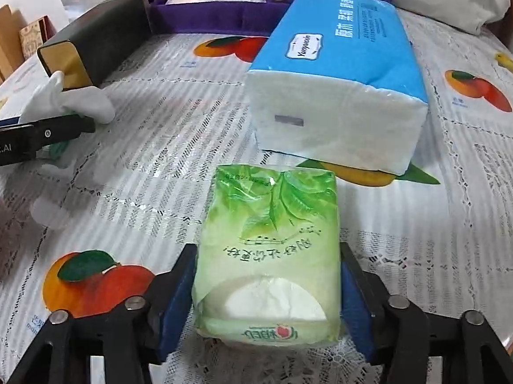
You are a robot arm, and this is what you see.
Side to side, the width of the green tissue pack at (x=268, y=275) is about 5.3 centimetres.
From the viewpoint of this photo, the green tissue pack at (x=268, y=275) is 9.1 centimetres away.
